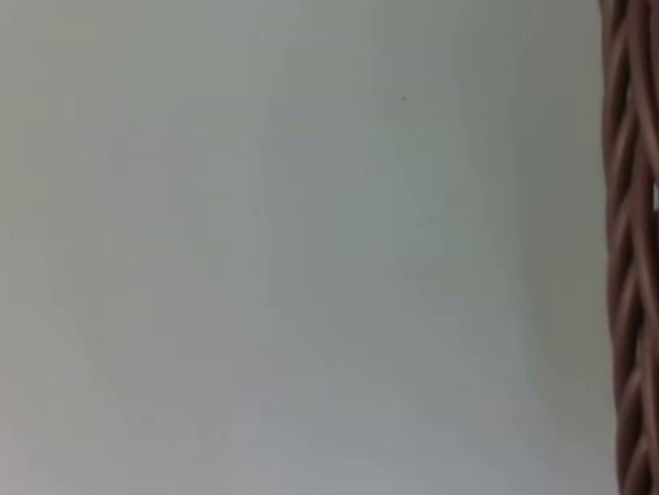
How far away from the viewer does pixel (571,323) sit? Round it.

About 12 in.

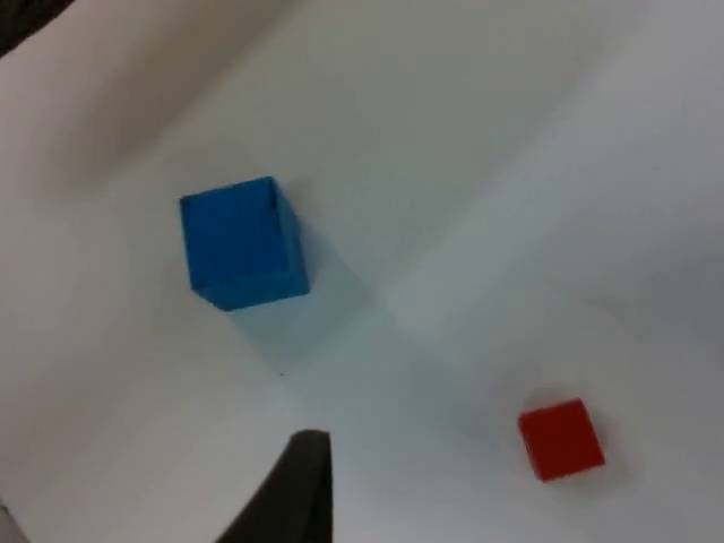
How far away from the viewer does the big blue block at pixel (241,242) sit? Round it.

About 13 in.

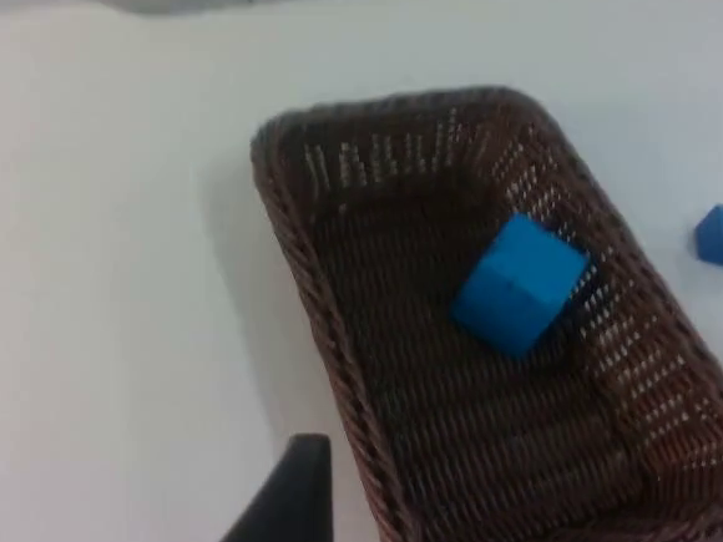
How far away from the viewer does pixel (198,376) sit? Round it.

About 16 in.

